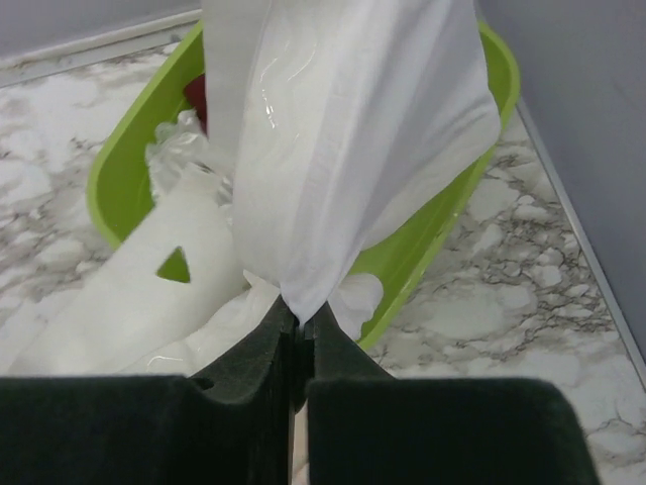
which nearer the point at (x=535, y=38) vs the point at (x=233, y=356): point at (x=233, y=356)
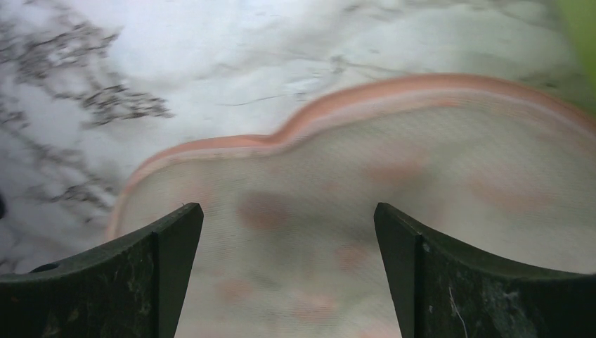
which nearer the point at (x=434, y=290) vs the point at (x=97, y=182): point at (x=434, y=290)
